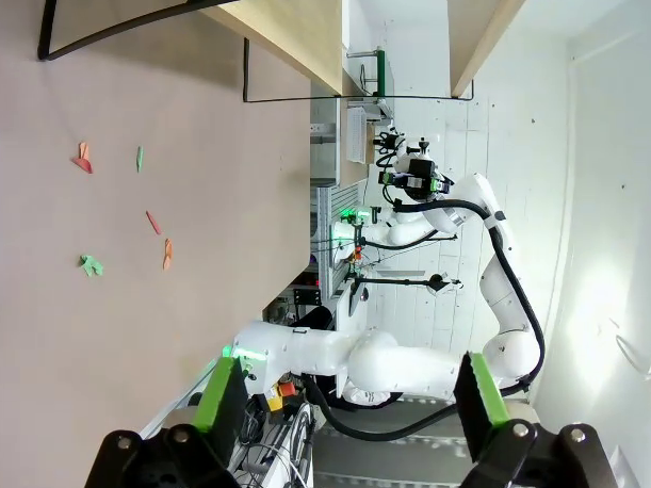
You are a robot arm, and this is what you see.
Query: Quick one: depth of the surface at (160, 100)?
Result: About 0.386 m.
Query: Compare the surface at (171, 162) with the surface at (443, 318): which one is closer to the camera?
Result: The surface at (171, 162).
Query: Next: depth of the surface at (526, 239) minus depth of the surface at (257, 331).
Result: About 2.529 m.
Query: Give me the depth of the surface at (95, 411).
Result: About 0.300 m.
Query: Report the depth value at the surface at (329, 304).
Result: About 2.136 m.
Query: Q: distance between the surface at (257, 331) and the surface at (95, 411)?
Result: About 0.614 m.
